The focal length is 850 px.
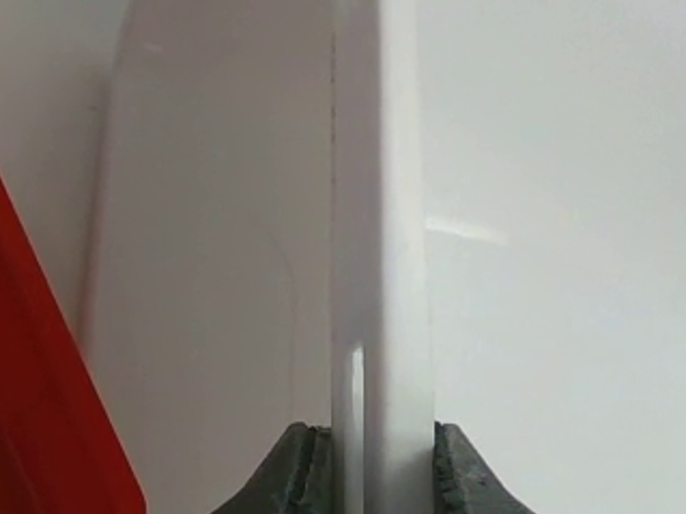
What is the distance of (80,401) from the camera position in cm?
34.1

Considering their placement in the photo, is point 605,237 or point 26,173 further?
point 26,173

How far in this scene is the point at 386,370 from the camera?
134 millimetres

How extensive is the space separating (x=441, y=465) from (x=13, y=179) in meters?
0.39

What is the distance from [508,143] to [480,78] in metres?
0.02

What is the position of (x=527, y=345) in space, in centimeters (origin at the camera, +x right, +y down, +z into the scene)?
(4.3, 2.1, 19.3)

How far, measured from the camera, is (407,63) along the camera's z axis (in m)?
0.17

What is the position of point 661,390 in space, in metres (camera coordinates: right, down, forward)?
(0.081, 0.034, 0.207)

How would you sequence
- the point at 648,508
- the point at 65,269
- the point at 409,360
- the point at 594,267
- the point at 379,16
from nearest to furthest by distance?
the point at 409,360 → the point at 379,16 → the point at 648,508 → the point at 594,267 → the point at 65,269

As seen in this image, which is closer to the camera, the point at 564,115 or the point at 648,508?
the point at 648,508

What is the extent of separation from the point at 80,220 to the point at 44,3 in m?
0.14

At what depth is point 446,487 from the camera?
108 millimetres

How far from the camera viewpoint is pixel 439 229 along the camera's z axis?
0.643 feet

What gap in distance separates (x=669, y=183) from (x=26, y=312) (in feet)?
0.82

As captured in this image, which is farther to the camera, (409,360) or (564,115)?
(564,115)

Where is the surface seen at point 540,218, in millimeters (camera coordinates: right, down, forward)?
(50, -9, 211)

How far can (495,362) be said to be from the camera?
0.19 meters

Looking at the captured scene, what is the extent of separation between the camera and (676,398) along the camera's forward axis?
20.9 centimetres

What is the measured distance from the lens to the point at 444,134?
0.21 m

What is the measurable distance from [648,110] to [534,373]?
0.10m

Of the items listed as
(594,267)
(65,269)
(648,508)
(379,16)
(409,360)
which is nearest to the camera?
(409,360)

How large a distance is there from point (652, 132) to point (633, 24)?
3.7 centimetres

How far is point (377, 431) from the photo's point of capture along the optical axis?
0.13 meters
